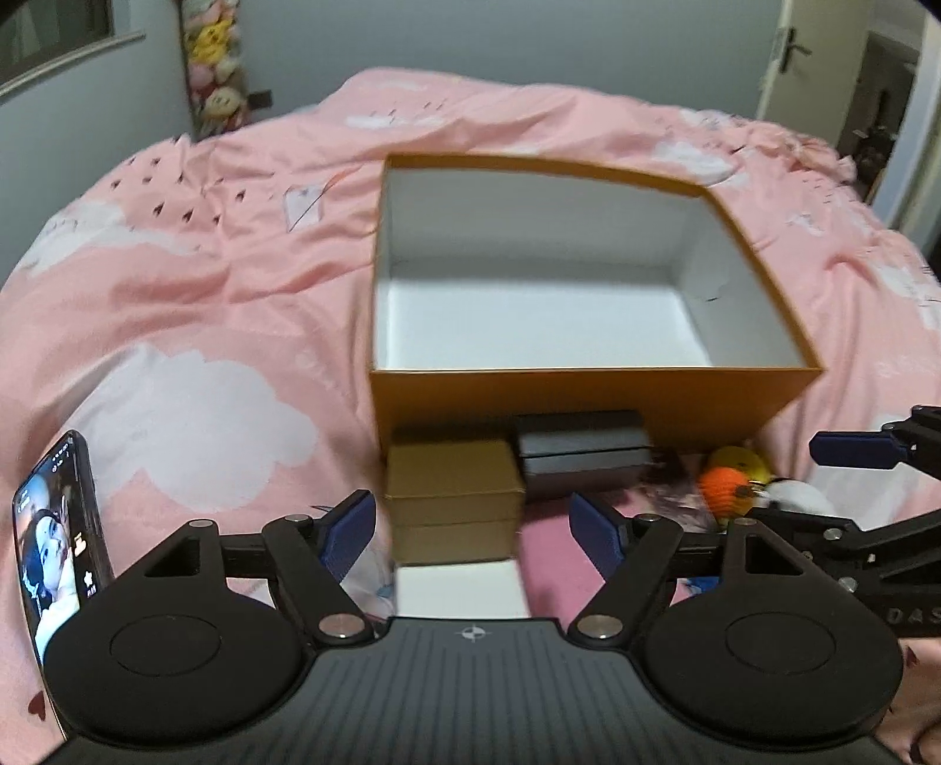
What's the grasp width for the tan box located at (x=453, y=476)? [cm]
Around 6.1cm

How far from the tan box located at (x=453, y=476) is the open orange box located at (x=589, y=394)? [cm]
Around 8.6cm

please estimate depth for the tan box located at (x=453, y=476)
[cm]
Around 19.7cm

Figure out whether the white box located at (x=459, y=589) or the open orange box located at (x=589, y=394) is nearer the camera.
The white box

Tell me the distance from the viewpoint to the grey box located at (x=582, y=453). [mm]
Around 226mm

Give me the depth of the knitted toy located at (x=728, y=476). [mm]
Around 258mm

